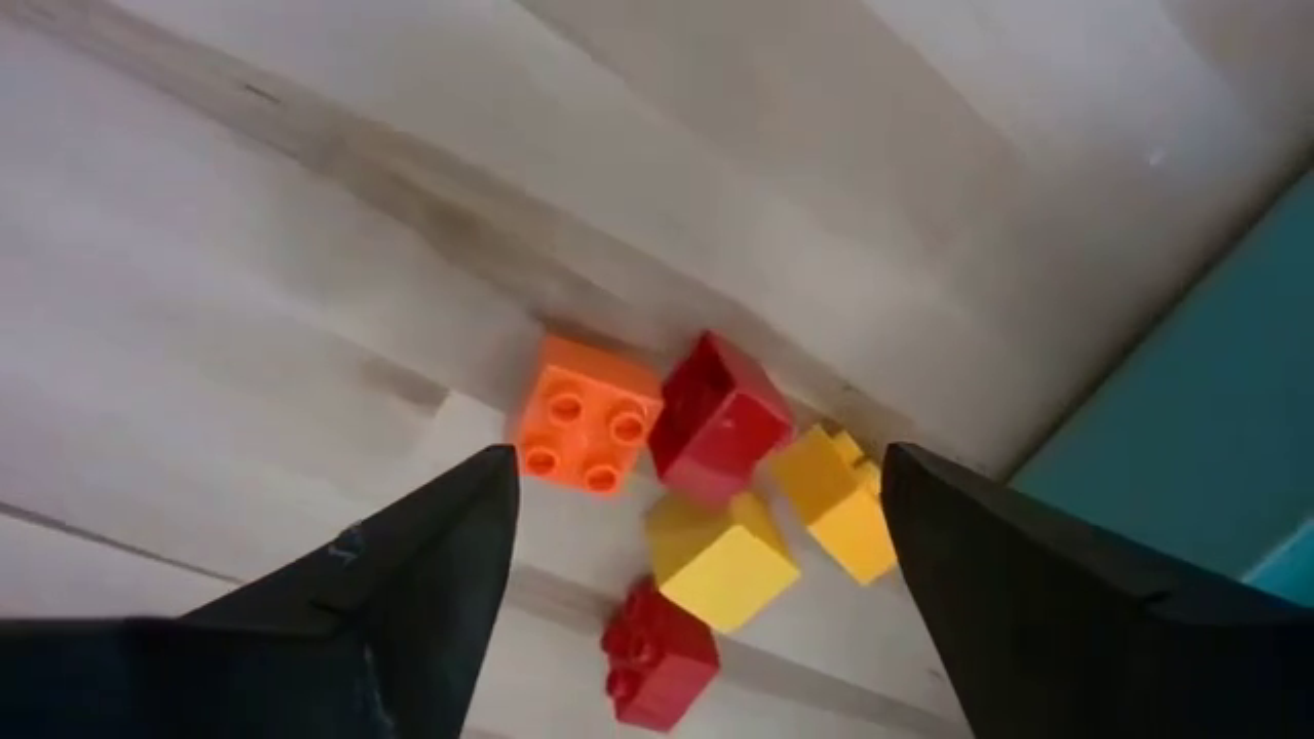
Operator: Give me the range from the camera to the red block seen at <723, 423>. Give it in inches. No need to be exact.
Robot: 6 inches
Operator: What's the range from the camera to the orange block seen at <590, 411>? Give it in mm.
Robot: 163 millimetres
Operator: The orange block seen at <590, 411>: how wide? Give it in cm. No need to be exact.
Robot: 3 centimetres
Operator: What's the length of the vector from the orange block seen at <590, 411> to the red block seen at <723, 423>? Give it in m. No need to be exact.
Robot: 0.03 metres
